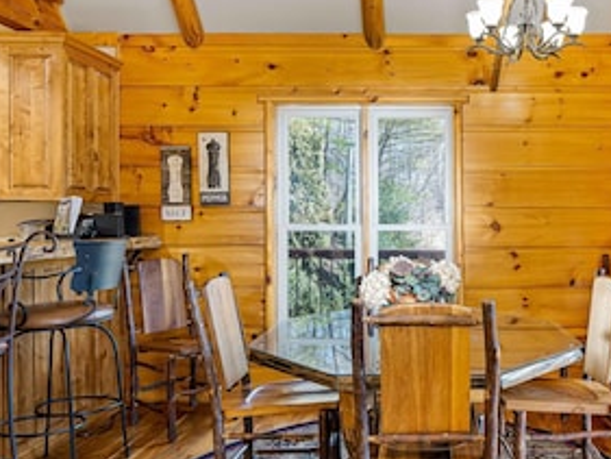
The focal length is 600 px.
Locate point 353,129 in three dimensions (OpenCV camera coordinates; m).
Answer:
(0.38, -0.73, 4.35)

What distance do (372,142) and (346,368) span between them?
2.39 metres

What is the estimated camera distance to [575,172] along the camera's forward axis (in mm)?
3952

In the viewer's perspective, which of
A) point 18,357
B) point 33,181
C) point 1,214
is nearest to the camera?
point 18,357

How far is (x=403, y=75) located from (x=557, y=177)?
1.33 meters

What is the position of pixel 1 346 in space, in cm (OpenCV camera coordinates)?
(-109, 43, 253)

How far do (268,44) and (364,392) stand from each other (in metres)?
3.11

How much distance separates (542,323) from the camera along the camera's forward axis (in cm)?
283

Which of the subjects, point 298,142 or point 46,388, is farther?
point 298,142

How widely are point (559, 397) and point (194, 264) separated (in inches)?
113

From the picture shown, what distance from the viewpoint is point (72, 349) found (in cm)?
398

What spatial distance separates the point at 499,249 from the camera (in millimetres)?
4079

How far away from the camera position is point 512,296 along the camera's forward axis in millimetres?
4064

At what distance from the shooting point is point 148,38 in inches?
180

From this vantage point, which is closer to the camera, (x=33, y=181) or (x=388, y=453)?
(x=388, y=453)

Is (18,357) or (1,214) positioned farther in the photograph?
(1,214)

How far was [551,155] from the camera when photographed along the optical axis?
13.1 ft

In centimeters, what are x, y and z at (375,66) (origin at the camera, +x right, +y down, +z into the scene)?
(52, -117, 422)

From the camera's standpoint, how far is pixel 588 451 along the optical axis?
256 cm

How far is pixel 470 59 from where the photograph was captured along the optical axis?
4068mm

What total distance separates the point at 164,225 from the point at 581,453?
3.17 metres

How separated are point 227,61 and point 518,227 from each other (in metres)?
2.40

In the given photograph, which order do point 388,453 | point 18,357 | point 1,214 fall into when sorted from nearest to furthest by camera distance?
point 388,453, point 18,357, point 1,214
